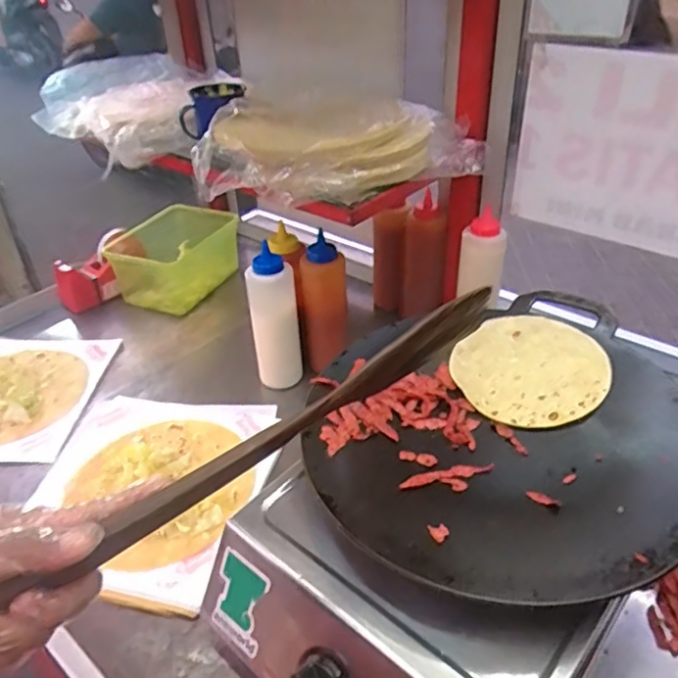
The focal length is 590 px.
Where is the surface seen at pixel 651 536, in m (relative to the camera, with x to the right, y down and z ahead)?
(0.221, 0.140, 0.416)

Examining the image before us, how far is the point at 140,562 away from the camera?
0.60 metres

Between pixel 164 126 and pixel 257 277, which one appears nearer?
pixel 257 277

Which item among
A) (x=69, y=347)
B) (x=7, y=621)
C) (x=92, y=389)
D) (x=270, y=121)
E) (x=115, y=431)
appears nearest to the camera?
(x=7, y=621)

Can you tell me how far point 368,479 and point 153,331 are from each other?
1.977ft

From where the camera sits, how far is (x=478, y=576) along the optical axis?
0.40 metres

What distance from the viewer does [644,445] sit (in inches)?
19.18

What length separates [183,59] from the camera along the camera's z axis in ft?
3.58

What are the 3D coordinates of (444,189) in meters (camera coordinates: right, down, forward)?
(0.151, -0.215, 0.846)

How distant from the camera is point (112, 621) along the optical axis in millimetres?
556

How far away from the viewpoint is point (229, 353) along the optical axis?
3.016 ft

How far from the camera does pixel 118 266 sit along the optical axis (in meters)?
1.02

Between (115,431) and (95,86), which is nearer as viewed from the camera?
(115,431)

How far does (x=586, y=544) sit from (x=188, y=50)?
1053mm

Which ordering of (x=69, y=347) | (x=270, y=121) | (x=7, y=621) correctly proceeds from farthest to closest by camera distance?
(x=69, y=347) > (x=270, y=121) > (x=7, y=621)

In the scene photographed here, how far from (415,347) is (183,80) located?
84.3 centimetres

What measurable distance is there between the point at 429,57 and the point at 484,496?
58.9 centimetres

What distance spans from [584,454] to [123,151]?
684 mm

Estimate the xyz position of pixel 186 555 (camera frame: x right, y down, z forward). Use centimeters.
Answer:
(-15.8, 22.3, 60.9)

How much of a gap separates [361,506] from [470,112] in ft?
1.80

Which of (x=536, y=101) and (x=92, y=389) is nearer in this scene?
(x=536, y=101)

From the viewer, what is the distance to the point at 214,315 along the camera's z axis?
3.330 feet

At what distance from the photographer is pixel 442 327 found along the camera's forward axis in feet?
1.42
